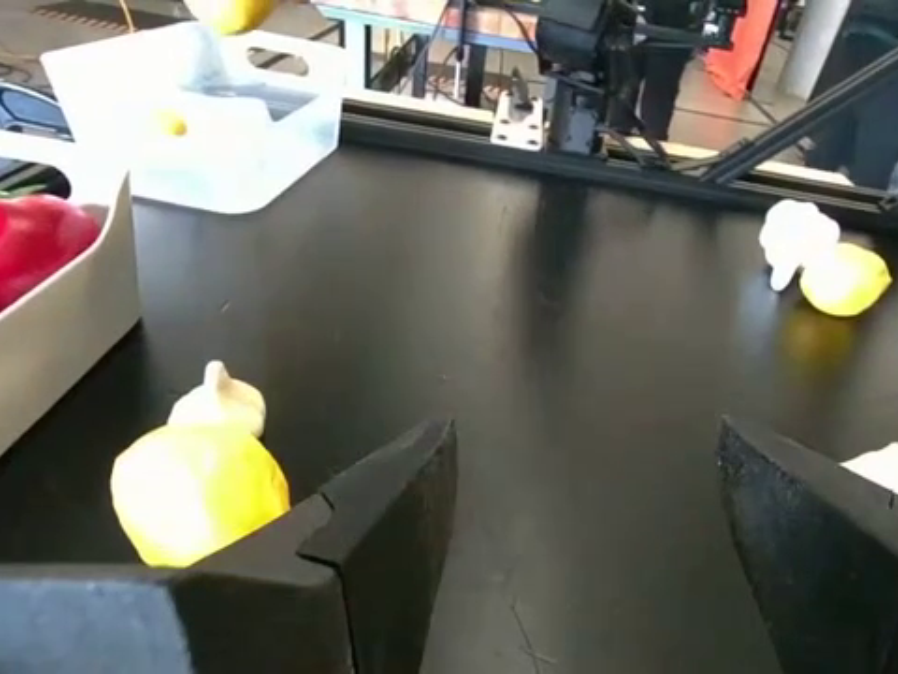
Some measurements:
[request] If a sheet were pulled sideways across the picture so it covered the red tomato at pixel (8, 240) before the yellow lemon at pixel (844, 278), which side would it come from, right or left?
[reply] left
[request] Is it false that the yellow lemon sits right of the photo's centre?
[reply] no
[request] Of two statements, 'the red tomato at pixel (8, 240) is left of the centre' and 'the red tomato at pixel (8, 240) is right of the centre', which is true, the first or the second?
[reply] the first
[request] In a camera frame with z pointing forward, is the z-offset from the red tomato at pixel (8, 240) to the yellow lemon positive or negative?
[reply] positive
